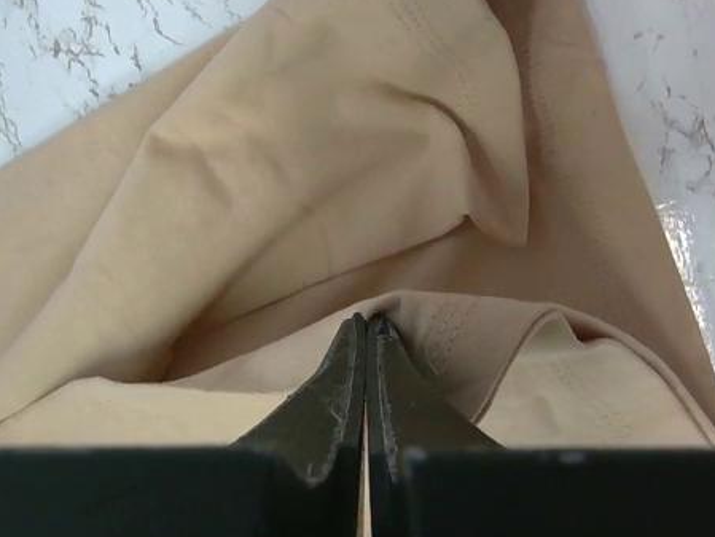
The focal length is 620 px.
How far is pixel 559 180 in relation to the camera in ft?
0.647

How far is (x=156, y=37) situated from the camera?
0.239 m

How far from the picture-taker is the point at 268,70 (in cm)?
20.9

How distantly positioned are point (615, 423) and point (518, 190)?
80 mm

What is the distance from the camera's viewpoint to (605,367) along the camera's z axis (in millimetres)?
188

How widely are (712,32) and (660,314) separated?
0.086 meters

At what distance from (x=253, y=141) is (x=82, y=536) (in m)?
0.199

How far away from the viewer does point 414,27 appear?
187 millimetres

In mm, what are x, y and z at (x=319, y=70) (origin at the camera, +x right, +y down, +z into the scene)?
(-13, -65, 205)

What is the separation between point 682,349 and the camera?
0.631 ft

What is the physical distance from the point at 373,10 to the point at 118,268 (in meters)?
0.137

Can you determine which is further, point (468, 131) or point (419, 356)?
point (468, 131)

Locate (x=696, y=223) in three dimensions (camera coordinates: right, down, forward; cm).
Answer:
(10.5, -1.4, 18.8)

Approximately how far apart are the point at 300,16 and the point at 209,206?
0.075 m

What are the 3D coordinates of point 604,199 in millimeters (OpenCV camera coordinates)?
(78, -22, 194)

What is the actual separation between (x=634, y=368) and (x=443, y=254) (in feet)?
0.231

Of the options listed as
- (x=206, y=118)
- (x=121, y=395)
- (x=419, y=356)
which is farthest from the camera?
(x=121, y=395)

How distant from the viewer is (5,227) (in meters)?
0.285

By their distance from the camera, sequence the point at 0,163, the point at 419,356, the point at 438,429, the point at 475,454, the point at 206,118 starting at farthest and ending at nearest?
the point at 0,163 > the point at 206,118 > the point at 419,356 > the point at 438,429 > the point at 475,454

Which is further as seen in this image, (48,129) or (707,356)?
(48,129)

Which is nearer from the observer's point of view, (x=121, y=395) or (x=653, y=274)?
(x=653, y=274)

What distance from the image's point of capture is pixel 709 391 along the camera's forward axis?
7.47 inches

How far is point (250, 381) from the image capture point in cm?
21.3
